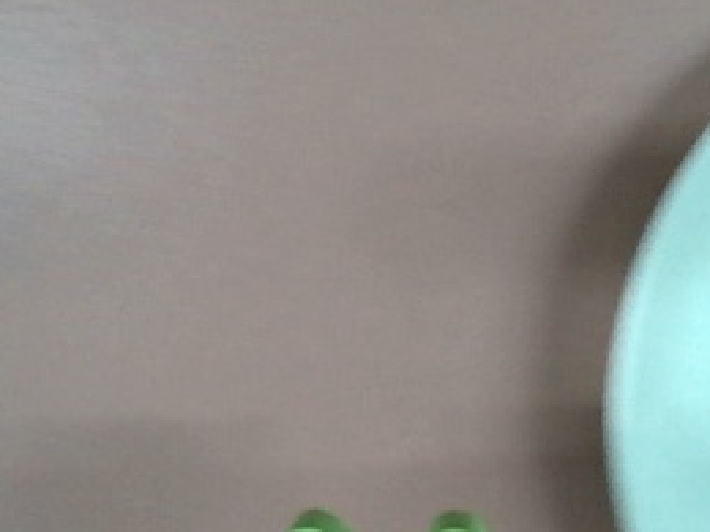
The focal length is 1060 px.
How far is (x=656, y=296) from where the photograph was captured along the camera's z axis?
0.227m

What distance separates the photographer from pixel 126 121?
0.247 m

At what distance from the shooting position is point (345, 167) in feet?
0.807

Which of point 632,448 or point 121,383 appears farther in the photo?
point 121,383

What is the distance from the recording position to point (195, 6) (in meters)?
0.244

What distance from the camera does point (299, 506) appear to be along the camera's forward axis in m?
0.256

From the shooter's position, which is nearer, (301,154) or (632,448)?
(632,448)

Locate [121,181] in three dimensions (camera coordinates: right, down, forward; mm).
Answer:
(-53, -19, 249)

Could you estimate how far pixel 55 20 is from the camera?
246 mm

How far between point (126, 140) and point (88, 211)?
0.019m

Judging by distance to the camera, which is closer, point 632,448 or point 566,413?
point 632,448

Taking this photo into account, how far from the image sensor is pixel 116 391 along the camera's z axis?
0.836 ft

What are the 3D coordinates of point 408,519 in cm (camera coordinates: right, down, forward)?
(1.3, 6.1, 25.5)

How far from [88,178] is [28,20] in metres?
0.037

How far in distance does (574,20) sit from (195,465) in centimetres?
13.7

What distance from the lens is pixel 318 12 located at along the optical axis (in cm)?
24.2

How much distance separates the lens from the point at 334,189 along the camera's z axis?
0.247m

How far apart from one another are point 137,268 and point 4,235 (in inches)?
1.24

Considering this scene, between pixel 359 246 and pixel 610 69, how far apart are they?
7.1 centimetres

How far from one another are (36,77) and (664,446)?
16.5 centimetres

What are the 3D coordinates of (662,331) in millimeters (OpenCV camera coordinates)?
(69, 15, 231)
